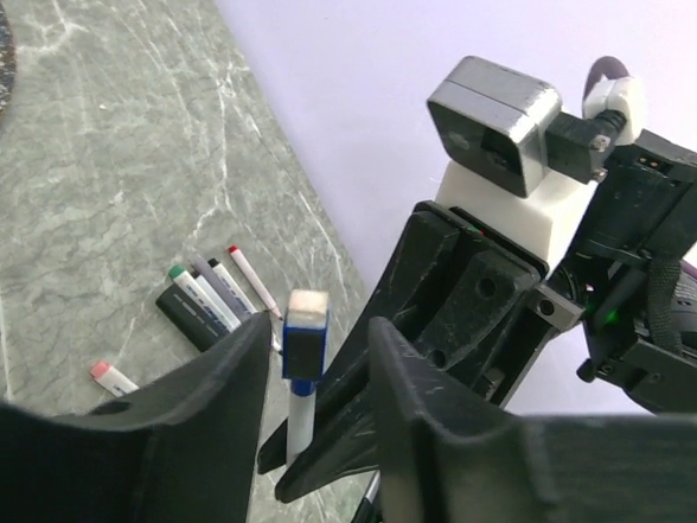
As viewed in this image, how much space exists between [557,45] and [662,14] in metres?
0.096

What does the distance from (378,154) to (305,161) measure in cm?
10.2

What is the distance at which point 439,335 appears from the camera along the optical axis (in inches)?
6.97

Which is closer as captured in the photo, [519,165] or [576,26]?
[519,165]

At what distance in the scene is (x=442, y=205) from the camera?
202mm

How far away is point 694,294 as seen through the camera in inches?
10.06

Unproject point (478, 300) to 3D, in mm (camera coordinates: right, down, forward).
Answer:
(47, 14, 170)

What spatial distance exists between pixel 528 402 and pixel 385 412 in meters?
0.650

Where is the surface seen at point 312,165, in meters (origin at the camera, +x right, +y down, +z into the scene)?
(-0.051, -0.133, 0.648)

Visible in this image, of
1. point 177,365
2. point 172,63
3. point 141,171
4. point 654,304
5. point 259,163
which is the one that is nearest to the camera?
point 654,304

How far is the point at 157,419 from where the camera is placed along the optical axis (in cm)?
6.6

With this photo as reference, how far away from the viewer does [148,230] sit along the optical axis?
37.1 cm

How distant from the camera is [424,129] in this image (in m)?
0.599

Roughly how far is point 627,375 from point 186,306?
29.5 centimetres

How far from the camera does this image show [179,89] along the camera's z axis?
47.3cm

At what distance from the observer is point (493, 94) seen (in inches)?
6.13

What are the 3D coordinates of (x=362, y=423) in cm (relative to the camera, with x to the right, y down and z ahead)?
(0.5, 6.3, 17.8)

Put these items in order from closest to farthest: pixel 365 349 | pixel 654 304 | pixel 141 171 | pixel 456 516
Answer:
pixel 456 516 → pixel 365 349 → pixel 654 304 → pixel 141 171

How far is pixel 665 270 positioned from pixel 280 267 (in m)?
0.354

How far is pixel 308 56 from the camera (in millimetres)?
624

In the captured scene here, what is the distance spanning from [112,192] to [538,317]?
1.053ft

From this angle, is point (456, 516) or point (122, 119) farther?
point (122, 119)

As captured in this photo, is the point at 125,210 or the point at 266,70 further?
the point at 266,70
